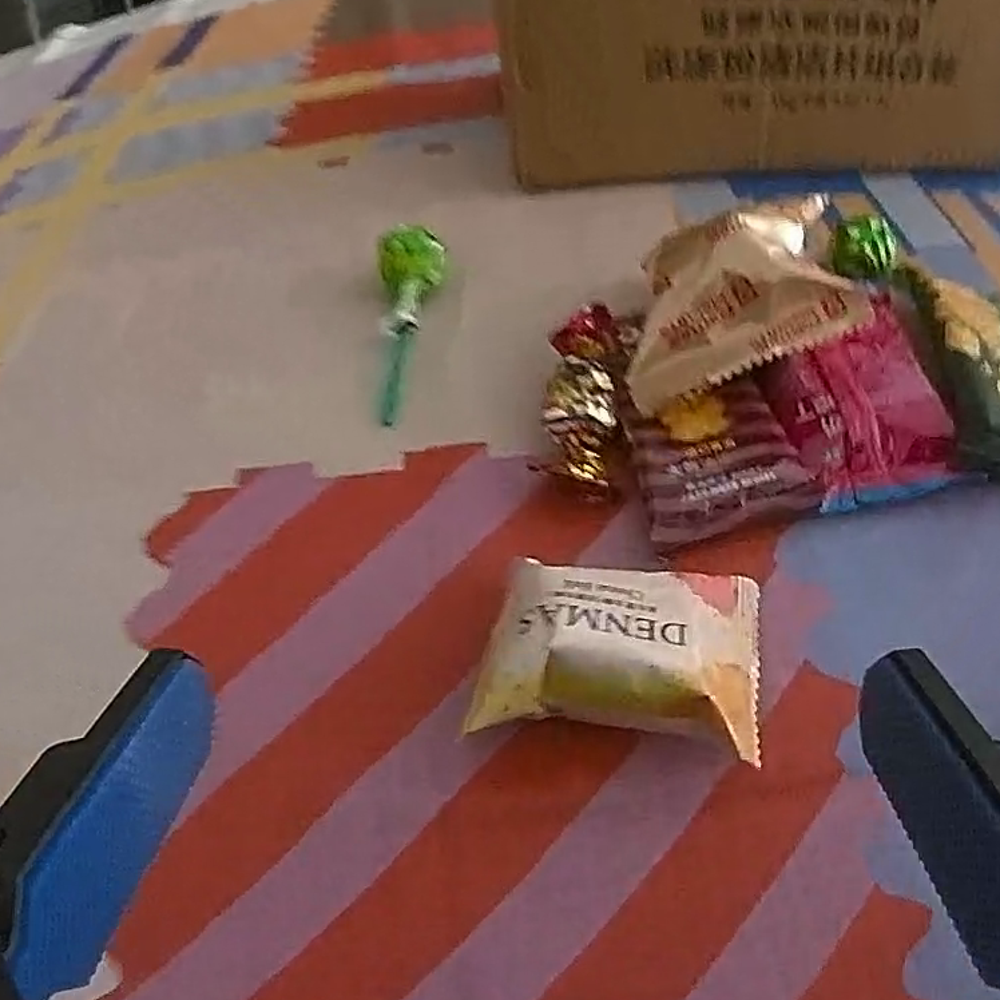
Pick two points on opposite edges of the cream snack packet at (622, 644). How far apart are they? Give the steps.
True size ≈ 3.4 cm
Edges: (613, 728), (630, 571)
Apparent size = sqrt((630 - 613)^2 + (728 - 571)^2) = 158 px
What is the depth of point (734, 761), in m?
0.17
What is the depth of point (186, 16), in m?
0.62
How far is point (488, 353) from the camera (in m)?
0.26
